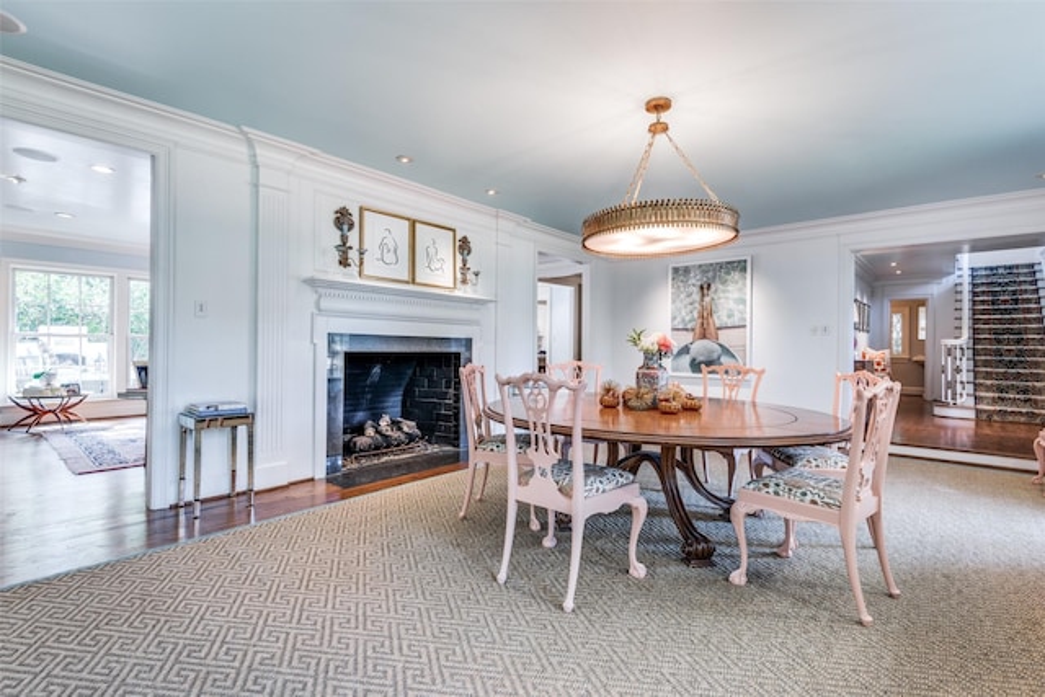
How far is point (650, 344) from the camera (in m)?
3.017
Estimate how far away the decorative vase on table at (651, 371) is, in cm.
304.3
